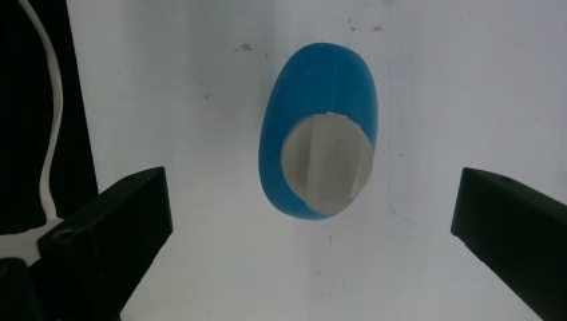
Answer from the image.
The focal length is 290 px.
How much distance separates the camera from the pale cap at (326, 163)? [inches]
4.0 inches or so.

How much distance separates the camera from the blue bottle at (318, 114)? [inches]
4.1 inches or so.

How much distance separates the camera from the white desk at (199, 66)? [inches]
10.9 inches or so.

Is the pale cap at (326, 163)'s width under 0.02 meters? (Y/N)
N.

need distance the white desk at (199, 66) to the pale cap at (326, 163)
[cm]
I'd say 22.0 centimeters.

